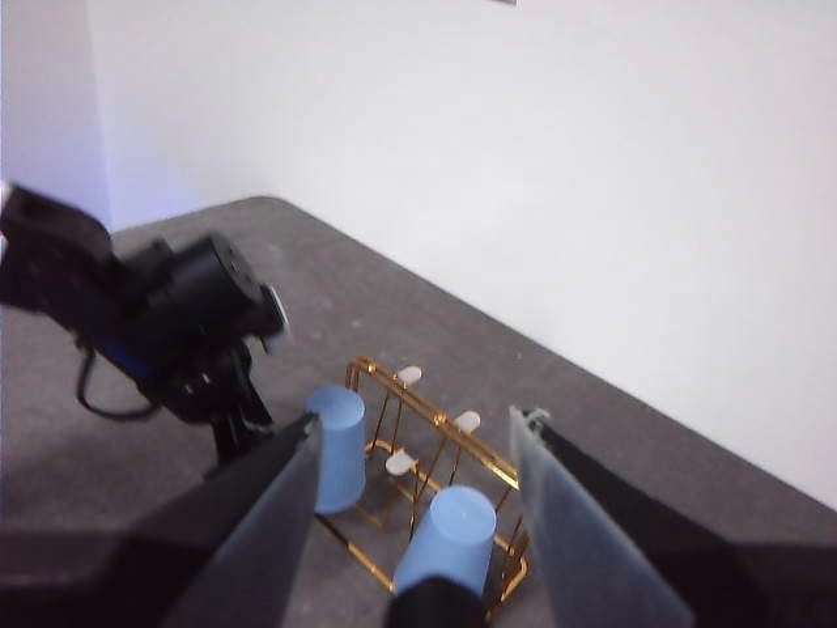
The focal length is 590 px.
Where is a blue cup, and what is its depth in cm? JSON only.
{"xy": [338, 406], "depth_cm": 55.4}
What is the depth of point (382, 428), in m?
0.740
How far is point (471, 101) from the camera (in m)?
0.873
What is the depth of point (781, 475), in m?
0.815
